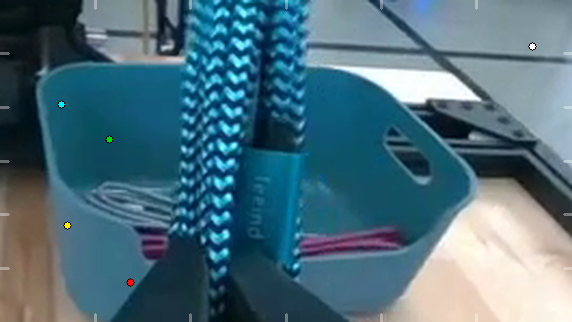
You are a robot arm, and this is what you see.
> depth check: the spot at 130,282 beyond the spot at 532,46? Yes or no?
no
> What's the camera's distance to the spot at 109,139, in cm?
39.8 cm
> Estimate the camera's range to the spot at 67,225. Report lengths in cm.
29.4 cm
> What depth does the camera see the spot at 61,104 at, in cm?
36.4 cm
